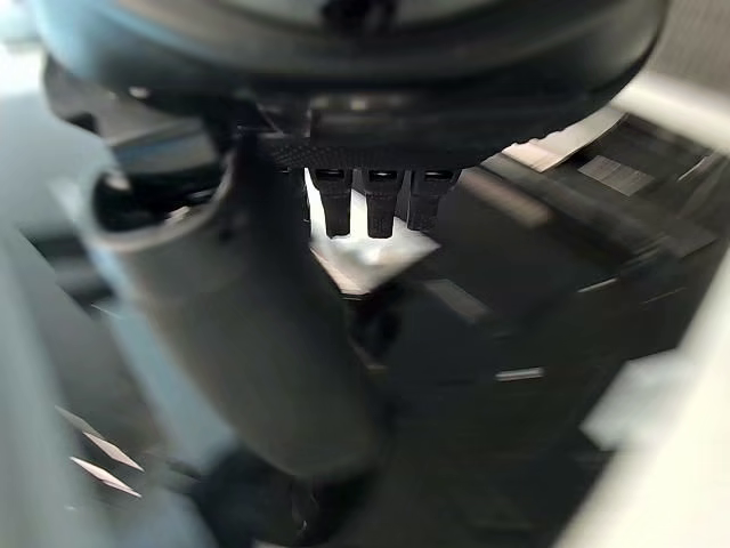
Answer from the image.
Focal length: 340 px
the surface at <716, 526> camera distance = 0.13 m.
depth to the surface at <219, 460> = 0.09 m.
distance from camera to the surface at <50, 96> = 0.05 m.
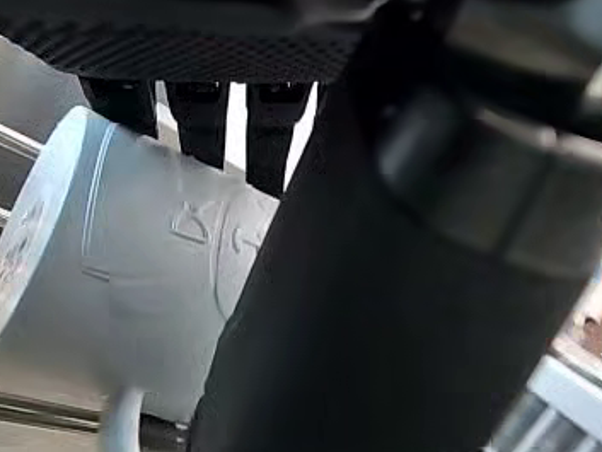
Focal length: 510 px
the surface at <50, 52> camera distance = 0.07 m.
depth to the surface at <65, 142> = 0.11 m.
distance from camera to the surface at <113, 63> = 0.07 m.
